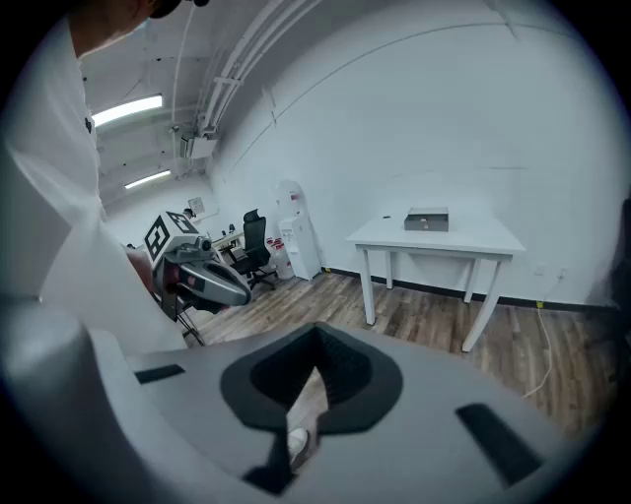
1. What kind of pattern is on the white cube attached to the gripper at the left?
Black-and-white square marker patterns
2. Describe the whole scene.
A wide-angle view shows a room with white walls, a wood-look floor and exposed pipes along the ceiling. A white table with a small grey box on it stands by the wall, and a black office chair and a white water dispenser are further back. A person in white is at the left near a handheld gripper, and part of another grey device fills the bottom of the view.
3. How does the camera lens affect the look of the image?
The fisheye lens bends straight lines and leaves dark, rounded corners around the picture.
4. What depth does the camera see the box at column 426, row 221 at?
around 2.1 feet
